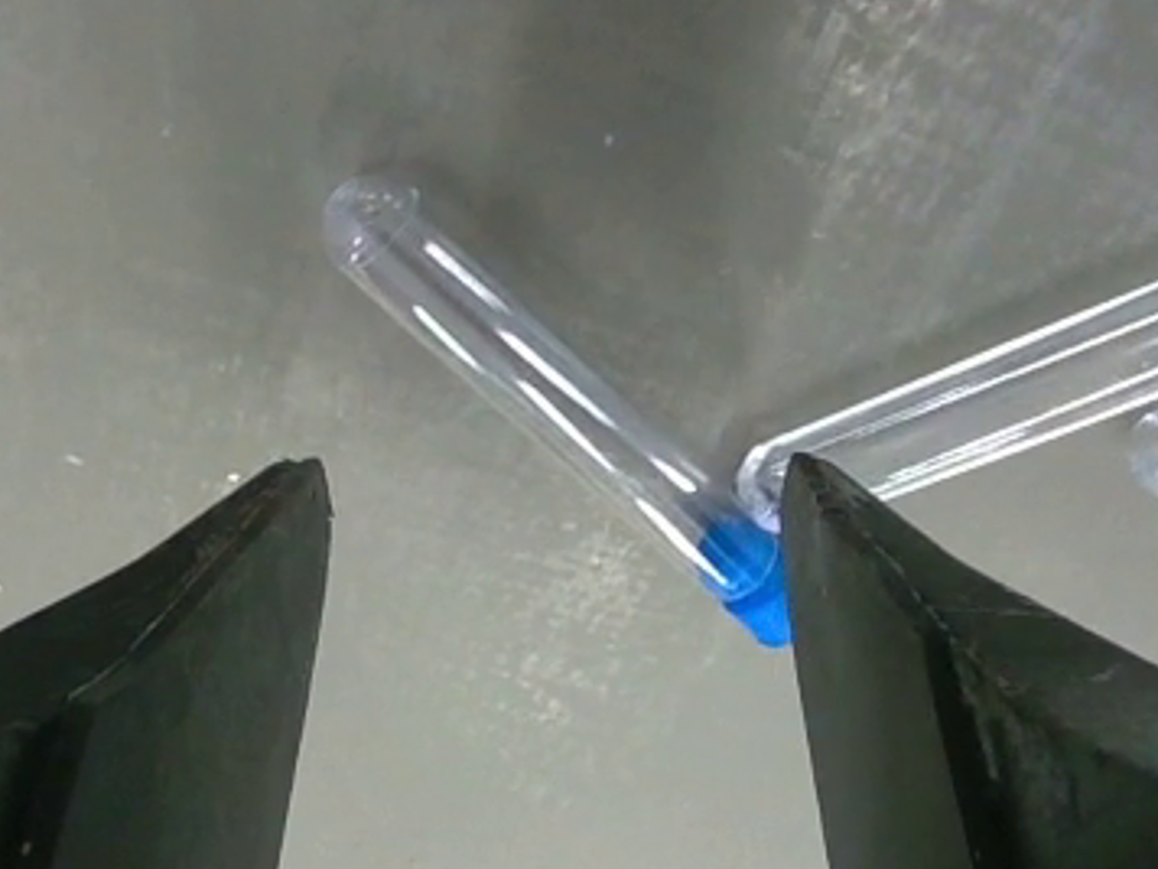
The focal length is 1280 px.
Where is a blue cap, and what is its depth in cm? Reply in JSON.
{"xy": [743, 551], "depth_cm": 17.1}
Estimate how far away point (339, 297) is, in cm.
15.7
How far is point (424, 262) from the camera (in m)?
0.153
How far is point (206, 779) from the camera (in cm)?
10.0
